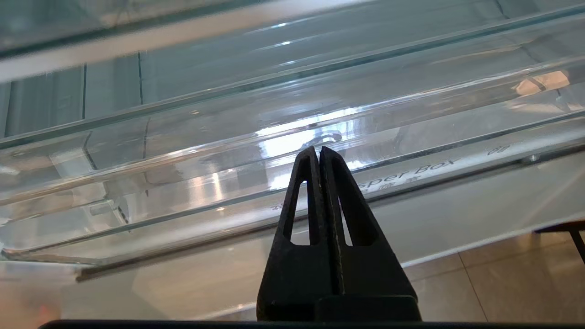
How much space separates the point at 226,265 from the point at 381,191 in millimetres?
166

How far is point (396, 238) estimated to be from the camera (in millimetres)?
286

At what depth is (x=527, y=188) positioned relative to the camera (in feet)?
0.983

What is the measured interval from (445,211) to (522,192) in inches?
3.31

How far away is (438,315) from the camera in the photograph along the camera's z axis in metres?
0.968

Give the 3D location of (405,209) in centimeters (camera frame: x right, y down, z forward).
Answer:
(11.3, 4.4, 29.5)

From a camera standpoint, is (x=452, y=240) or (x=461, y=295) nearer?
(x=452, y=240)

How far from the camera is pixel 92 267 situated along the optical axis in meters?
0.278

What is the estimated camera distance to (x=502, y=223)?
0.951 ft

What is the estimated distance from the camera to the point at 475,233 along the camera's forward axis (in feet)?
0.942

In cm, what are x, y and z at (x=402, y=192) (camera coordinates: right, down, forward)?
(11.2, 2.7, 30.1)

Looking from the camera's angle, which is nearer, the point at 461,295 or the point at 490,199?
the point at 490,199

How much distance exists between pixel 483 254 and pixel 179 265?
1.108 m

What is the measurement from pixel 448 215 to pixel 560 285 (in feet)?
3.562

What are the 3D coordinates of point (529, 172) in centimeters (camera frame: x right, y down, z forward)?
(24.7, 0.6, 30.5)

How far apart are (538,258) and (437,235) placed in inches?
42.03

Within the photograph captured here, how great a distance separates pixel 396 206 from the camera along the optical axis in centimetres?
29.6

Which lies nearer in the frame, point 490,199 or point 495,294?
point 490,199

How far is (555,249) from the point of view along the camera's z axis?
103.7 cm

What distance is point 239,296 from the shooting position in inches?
10.74

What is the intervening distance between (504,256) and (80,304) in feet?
4.043
